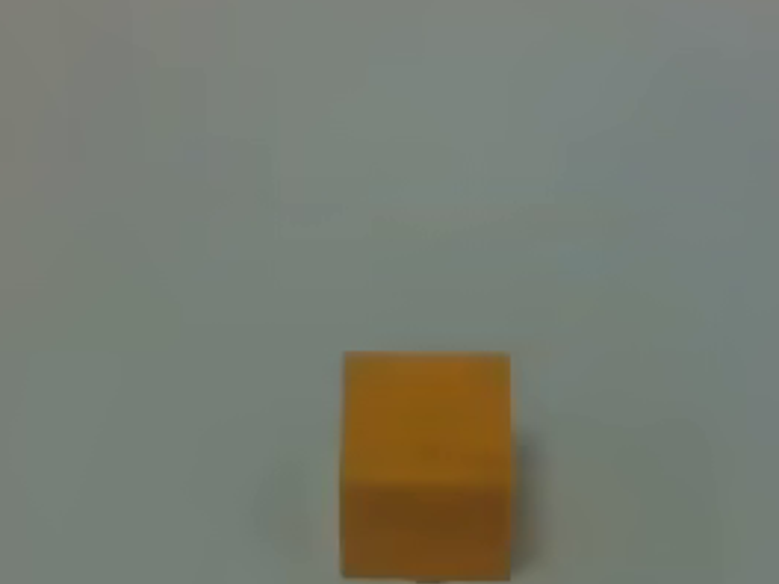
Measured across, the orange block @ (423,417) comes to 0.039 m.
The length of the orange block @ (423,417) is about 0.055 m.
